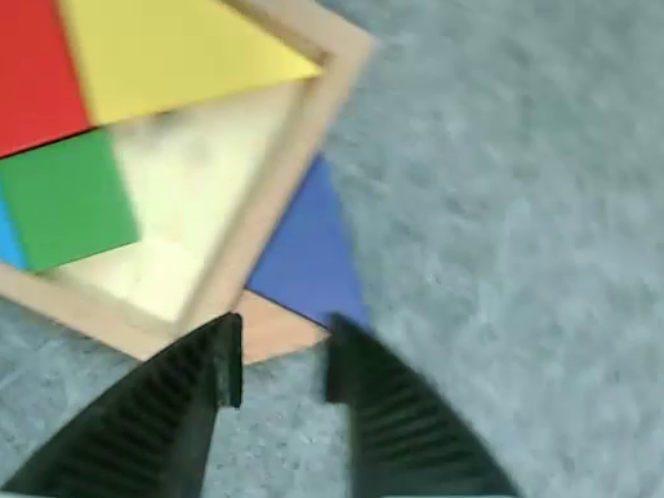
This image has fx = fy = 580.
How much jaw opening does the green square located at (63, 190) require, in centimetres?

3.4 cm

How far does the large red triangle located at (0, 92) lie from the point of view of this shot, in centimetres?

16.9 cm

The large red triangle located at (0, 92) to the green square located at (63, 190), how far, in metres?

0.033 m

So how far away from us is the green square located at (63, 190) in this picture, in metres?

0.173 m

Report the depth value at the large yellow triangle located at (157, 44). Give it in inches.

6.7 in

